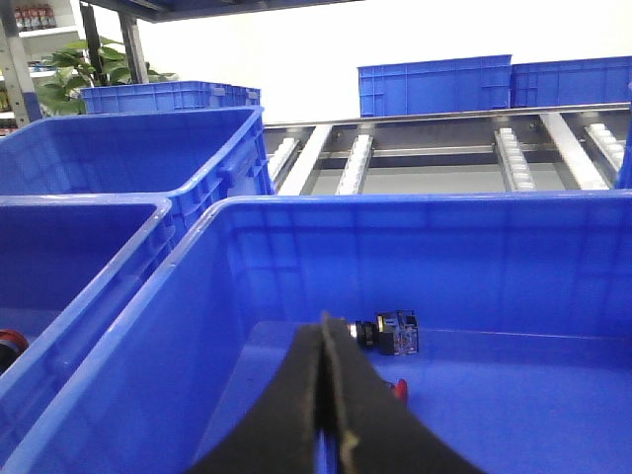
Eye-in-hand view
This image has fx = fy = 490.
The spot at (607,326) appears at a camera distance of 48 cm.
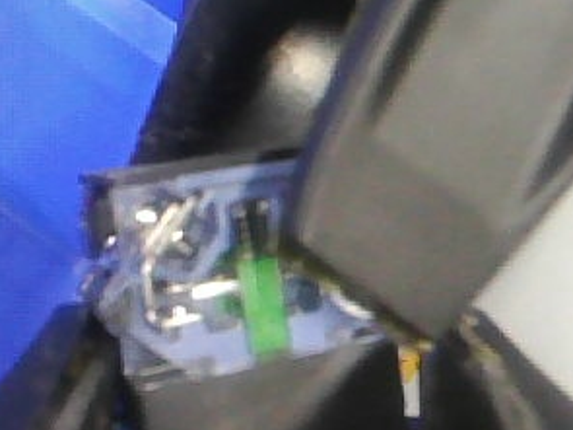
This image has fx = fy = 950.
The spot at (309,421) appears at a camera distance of 9 cm.
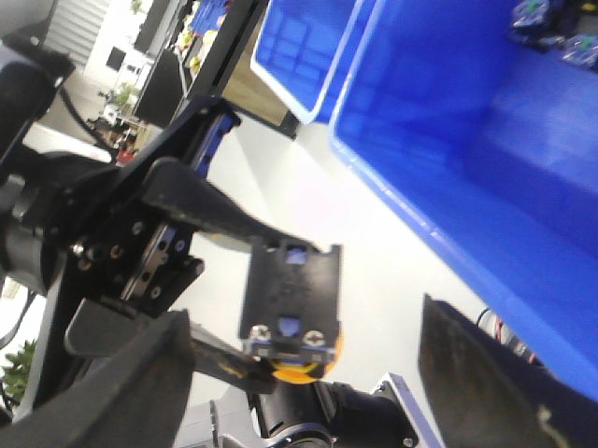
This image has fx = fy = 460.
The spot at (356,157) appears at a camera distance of 40 cm.
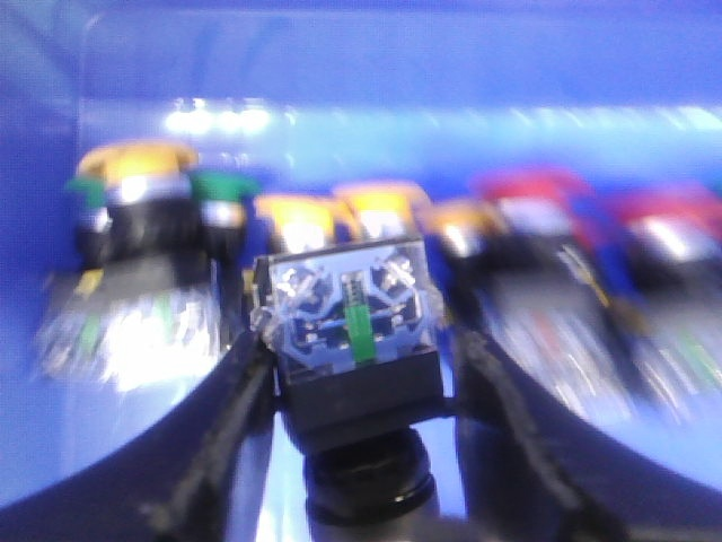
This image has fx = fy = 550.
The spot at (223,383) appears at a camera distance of 9 cm.
